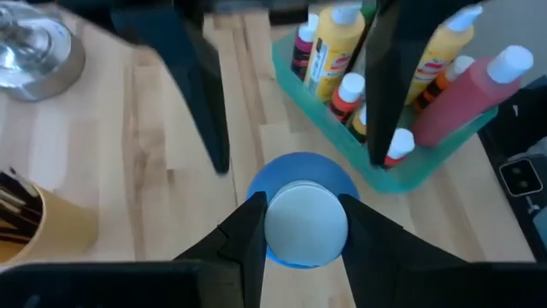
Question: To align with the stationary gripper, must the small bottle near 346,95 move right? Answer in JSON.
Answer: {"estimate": false}

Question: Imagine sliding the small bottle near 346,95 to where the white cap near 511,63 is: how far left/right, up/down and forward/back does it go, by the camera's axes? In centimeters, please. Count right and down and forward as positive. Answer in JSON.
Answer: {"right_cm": 13.4, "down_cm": -1.5, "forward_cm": -6.6}

